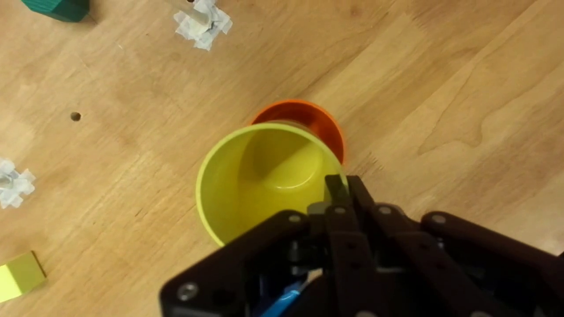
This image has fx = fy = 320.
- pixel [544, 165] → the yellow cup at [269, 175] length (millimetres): 288
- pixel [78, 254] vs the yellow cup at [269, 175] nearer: yellow cup at [269, 175]
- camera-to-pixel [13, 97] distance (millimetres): 311
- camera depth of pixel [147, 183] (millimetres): 327
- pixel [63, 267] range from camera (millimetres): 342
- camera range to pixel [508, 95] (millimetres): 314
